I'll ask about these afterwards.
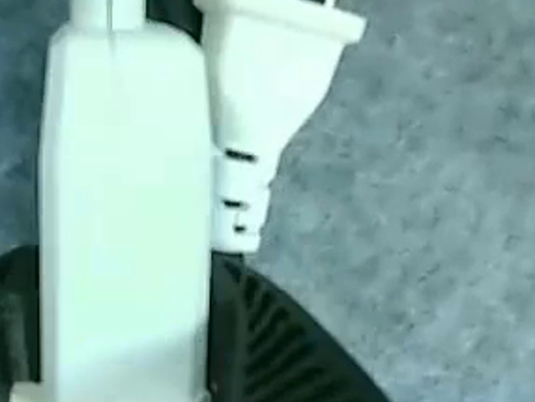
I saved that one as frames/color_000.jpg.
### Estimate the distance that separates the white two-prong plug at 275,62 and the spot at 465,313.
0.060 m

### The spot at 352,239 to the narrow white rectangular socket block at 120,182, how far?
0.047 m

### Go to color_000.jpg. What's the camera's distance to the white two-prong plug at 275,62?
0.123 m

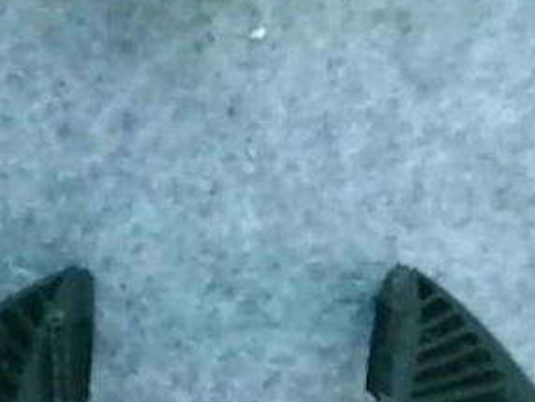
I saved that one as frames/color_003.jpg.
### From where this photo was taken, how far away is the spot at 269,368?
0.140 m

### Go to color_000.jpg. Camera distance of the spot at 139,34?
0.112 m

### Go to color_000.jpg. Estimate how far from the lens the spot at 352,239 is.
0.145 m

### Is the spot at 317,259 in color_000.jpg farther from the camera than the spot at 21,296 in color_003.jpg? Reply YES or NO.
YES

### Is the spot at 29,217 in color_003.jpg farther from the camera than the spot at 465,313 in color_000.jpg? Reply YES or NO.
NO

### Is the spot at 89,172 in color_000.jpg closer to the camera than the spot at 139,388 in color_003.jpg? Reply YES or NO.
YES

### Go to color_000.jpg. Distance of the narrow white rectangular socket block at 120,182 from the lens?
0.114 m

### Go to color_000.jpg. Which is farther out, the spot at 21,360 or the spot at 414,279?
the spot at 414,279

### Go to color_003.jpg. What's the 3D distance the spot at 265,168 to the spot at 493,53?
0.040 m

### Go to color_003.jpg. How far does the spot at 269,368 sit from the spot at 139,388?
0.021 m

